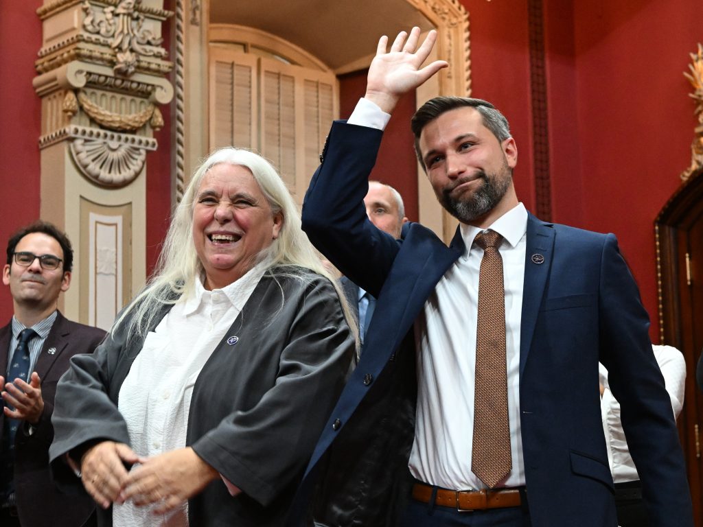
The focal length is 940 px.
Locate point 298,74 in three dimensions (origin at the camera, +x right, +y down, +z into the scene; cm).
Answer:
(-36, -128, 635)

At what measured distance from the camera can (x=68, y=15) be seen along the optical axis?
437cm

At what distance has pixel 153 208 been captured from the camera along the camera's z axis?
480cm

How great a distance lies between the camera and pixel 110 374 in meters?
2.12

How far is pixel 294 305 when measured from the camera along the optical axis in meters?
2.01

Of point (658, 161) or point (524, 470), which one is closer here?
point (524, 470)

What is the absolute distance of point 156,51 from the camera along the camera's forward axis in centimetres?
453

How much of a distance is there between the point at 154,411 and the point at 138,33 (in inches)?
116

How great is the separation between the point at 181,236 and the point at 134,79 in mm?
2336

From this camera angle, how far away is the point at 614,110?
6473mm

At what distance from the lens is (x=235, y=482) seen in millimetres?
1788

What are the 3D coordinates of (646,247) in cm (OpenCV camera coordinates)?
(194, -11, 617)

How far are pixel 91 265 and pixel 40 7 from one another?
131 cm

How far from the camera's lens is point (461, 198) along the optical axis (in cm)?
205

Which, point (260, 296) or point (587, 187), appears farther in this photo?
point (587, 187)

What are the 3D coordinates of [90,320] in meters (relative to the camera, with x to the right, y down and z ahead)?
(-1.18, 0.26, 4.26)

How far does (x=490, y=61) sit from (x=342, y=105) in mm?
1056

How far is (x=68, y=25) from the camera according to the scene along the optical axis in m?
4.36

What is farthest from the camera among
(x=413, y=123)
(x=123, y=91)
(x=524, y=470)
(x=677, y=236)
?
(x=677, y=236)

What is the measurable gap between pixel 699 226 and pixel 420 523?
4583 millimetres

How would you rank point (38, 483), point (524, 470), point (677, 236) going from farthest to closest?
1. point (677, 236)
2. point (38, 483)
3. point (524, 470)

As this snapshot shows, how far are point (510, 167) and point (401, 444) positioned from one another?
0.68m

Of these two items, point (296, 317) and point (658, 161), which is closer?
point (296, 317)
